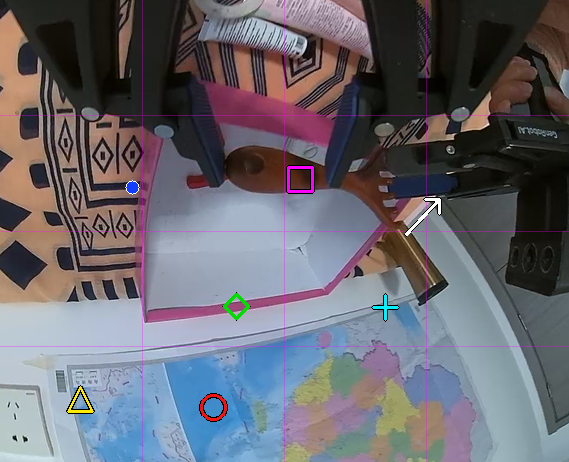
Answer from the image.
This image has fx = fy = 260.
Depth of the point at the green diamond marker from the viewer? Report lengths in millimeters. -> It's about 333 mm away.
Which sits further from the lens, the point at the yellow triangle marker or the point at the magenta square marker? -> I'd go with the point at the yellow triangle marker.
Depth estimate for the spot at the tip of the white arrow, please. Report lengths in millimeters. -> 1409 mm or so.
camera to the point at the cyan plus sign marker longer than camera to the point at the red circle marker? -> Yep.
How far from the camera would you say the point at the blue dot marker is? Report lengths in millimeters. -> Close to 256 mm.
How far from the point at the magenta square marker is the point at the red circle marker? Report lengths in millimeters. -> It comes to 299 mm.
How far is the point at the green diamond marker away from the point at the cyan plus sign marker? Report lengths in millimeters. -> It comes to 411 mm.
